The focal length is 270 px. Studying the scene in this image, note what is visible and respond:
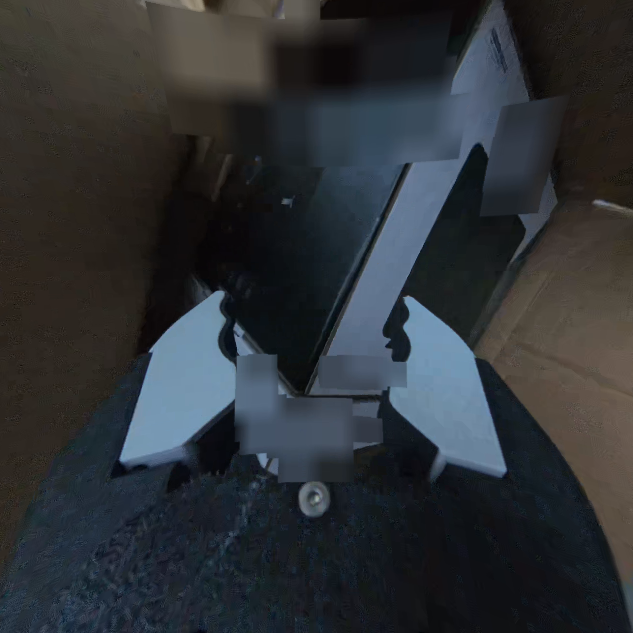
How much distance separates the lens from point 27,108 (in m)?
0.186

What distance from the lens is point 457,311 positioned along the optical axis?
24.9 centimetres

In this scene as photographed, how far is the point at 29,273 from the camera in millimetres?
184

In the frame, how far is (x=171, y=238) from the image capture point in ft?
1.080

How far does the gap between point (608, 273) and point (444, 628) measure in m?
0.349

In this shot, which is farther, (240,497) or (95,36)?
(95,36)

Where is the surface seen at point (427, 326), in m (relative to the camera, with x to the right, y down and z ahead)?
(0.042, 0.004, 0.101)

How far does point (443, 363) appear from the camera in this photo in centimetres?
8.5

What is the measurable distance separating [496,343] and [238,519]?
342 millimetres

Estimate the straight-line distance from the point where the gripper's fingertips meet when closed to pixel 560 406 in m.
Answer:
0.279

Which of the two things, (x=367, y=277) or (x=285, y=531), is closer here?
(x=285, y=531)

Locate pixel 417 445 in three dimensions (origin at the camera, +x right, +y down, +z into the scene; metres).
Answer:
(0.024, 0.031, 0.064)

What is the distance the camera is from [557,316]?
273 mm

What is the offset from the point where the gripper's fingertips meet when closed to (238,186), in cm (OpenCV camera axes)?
(-9.8, -15.3, 19.3)

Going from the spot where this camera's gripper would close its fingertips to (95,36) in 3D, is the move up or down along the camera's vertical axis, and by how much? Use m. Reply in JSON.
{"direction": "up", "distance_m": 0.221}

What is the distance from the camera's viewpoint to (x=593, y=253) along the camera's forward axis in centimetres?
26.3

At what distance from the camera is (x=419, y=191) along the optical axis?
0.159 m

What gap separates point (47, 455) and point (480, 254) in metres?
0.368

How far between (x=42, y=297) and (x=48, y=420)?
88mm

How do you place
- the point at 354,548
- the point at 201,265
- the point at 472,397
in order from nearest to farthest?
the point at 354,548, the point at 472,397, the point at 201,265

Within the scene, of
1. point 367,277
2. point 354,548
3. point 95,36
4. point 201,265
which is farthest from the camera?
point 201,265

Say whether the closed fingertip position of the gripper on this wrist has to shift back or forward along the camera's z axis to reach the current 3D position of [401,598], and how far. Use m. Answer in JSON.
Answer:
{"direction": "back", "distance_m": 0.104}

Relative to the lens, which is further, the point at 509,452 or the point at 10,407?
the point at 10,407

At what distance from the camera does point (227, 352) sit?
9.1 cm

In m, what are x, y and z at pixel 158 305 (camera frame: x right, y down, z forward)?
(-0.180, -0.013, 0.303)

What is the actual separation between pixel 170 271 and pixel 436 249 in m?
0.319

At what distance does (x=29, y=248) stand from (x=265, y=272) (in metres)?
0.164
